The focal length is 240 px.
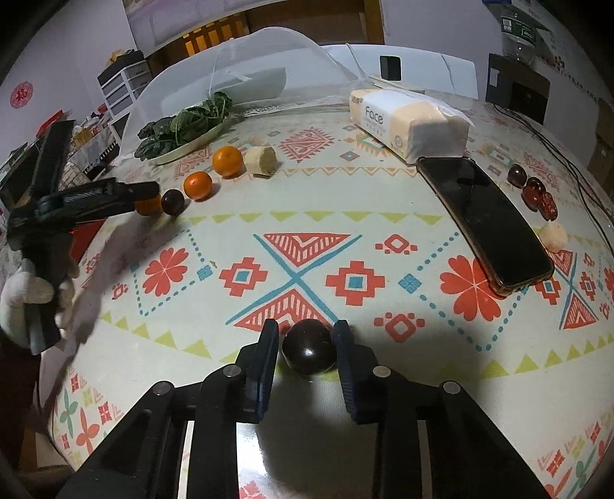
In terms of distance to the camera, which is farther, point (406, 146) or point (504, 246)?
point (406, 146)

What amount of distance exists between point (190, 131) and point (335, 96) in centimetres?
24.6

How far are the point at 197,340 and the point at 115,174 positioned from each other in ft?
1.91

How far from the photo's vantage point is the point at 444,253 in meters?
0.15

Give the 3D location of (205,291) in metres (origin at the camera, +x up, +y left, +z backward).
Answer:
(-0.020, 0.072, -0.162)

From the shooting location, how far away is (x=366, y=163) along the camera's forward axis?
0.23 m

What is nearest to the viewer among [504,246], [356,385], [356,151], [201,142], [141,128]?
[356,385]

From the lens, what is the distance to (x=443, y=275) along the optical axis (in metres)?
0.14

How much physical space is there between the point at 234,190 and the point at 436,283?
20.9cm

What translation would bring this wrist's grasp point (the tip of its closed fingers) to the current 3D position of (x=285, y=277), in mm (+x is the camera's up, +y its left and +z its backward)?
(28, 13, -29)

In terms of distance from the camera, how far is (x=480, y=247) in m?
0.13

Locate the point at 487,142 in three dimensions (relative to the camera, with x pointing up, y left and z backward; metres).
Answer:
(0.186, -0.279, -0.238)

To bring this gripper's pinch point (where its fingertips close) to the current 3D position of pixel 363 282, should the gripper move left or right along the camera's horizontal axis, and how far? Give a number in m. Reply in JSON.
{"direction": "right", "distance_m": 0.037}

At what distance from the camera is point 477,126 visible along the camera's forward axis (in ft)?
0.91

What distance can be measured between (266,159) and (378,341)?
201 mm

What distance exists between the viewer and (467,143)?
0.24 meters

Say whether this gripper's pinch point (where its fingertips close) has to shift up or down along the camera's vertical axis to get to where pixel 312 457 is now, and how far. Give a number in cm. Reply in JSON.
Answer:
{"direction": "down", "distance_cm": 6.1}

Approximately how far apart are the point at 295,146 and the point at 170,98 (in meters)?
0.49

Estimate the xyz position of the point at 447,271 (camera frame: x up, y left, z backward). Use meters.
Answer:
(-0.004, -0.097, -0.138)

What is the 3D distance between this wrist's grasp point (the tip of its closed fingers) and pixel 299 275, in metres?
0.04

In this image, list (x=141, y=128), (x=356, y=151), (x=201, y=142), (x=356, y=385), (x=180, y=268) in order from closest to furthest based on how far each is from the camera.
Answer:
(x=356, y=385)
(x=180, y=268)
(x=356, y=151)
(x=201, y=142)
(x=141, y=128)

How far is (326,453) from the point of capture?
90mm

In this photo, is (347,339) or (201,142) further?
(201,142)

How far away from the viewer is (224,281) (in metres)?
0.17

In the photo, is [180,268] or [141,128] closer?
[180,268]

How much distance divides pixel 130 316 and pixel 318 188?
206 mm

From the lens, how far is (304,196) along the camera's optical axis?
20.7 centimetres
